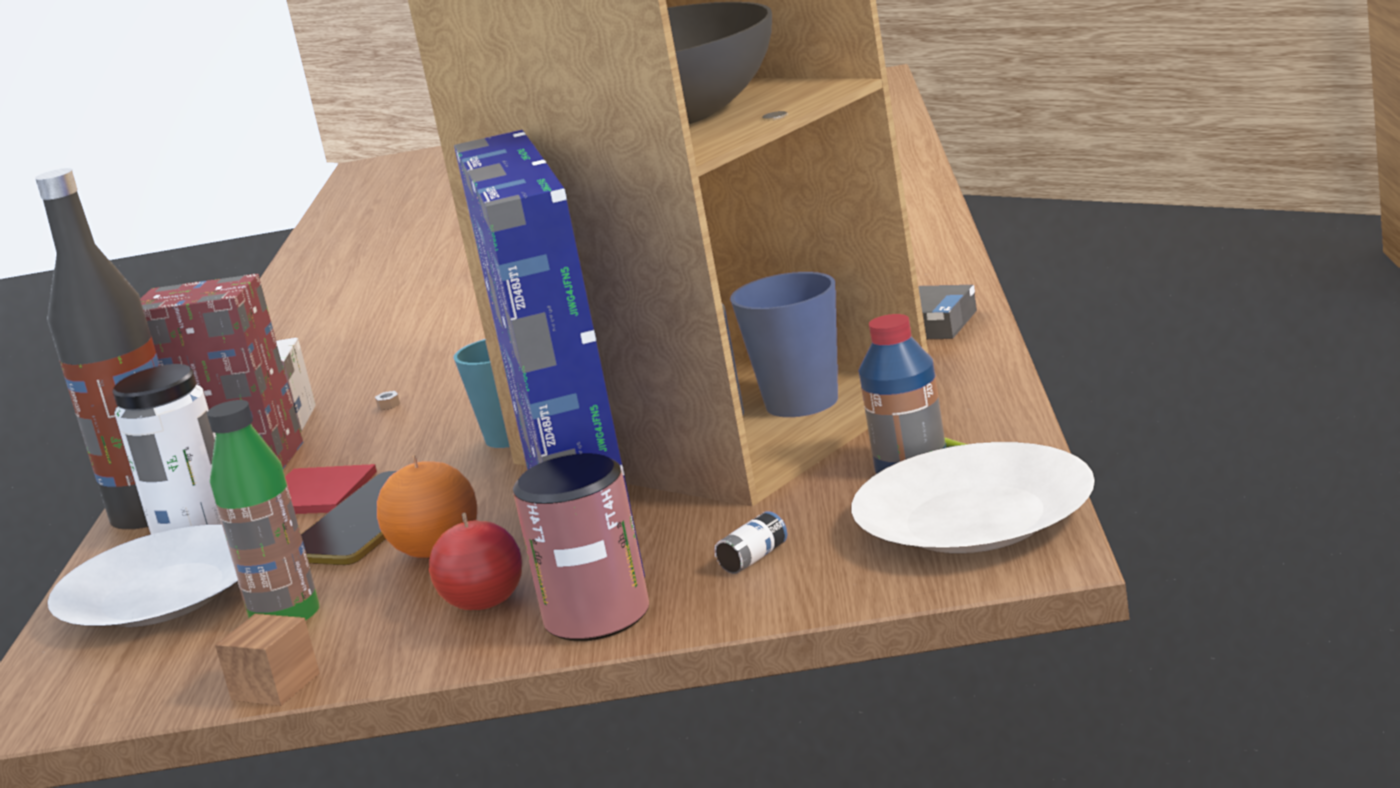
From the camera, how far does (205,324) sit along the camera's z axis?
5.768ft

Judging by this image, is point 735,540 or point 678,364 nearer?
point 735,540

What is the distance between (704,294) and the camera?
150.1cm

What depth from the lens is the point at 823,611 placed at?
4.514ft

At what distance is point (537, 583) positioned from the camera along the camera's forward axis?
4.585 ft

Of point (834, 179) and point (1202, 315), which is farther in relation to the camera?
point (1202, 315)

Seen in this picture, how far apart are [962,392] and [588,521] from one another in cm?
44.6

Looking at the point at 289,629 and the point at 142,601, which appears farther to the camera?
the point at 142,601

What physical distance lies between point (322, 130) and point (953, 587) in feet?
19.431

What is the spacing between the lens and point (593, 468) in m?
1.388

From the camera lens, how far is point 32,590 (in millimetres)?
4005

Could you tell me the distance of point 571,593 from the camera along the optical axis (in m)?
1.380

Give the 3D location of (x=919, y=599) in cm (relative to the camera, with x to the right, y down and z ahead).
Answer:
(14.5, 13.6, 136.7)

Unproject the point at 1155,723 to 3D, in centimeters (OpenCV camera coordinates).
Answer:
(62.6, 45.3, 284.4)

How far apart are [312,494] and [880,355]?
506 mm

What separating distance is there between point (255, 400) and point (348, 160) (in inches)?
210.14

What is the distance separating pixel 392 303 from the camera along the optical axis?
7.285 ft

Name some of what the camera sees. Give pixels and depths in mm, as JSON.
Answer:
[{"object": "tile", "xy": [325, 486], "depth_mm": 1731}, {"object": "battery", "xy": [750, 542], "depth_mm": 1449}]
